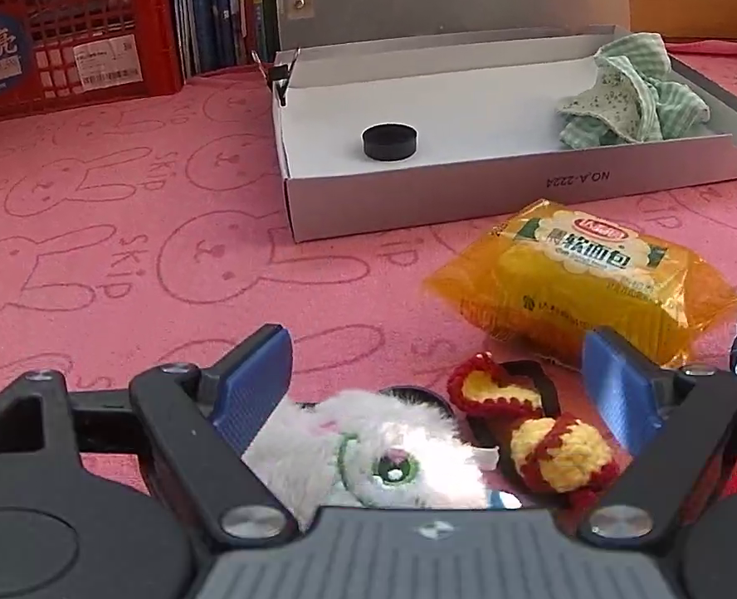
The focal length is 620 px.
1. The white plush toy at (374, 456) is it farther from camera than the surface at (17, 235)?
no
2. The surface at (158, 21) is it farther from camera than the surface at (705, 182)?
yes
3. The surface at (121, 213) is it farther from camera than the surface at (544, 411)?
yes
4. What is the depth value of the surface at (444, 519)? Answer in a sentence.
That's 2.6 inches.
5. Can you tell how far the surface at (222, 480) is from the camera? Tell me briefly.
2.9 inches or so.
6. Tell me the distance between the white plush toy at (374, 456) and the surface at (444, 519). Tell me briefly.
About 3.8 inches apart.
7. The surface at (17, 235) from the surface at (222, 480), distance? Tell me briefly.
Roughly 12.8 inches.
